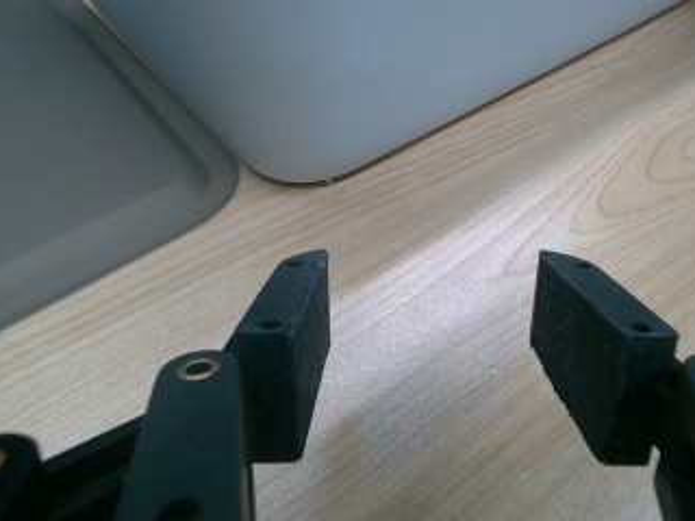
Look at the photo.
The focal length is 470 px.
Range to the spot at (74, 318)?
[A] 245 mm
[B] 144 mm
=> [B]
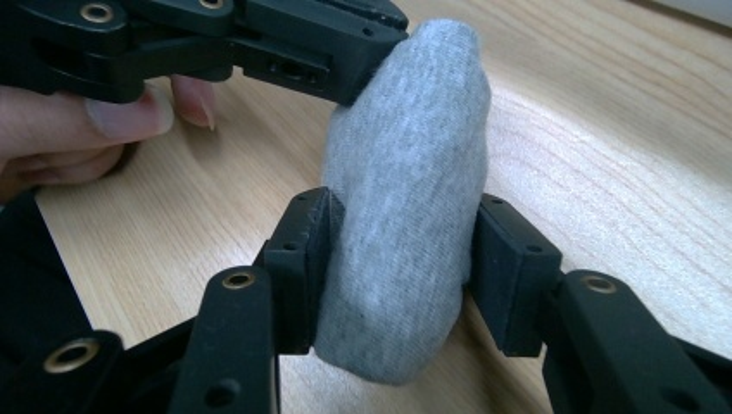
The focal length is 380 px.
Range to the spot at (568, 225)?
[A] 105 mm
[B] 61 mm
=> [A]
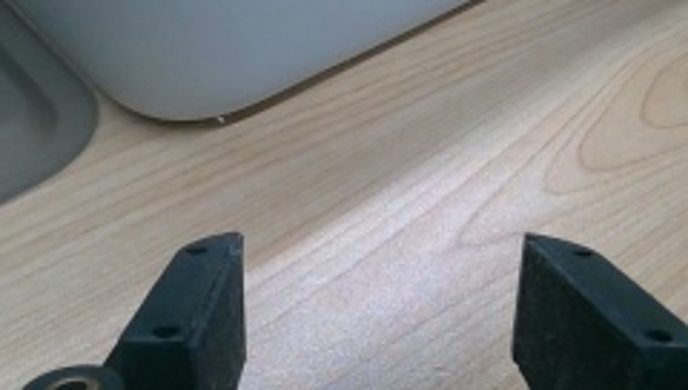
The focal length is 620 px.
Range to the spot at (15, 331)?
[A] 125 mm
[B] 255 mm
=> [A]
